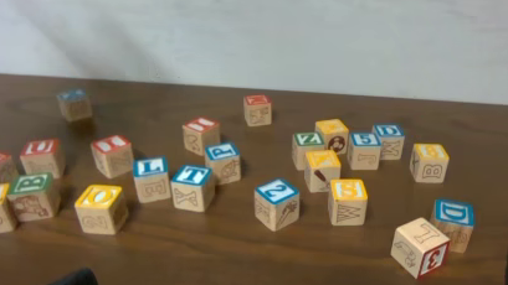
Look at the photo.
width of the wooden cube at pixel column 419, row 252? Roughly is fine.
Approximately 2 in
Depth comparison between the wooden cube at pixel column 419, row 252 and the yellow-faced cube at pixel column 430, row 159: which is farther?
The yellow-faced cube
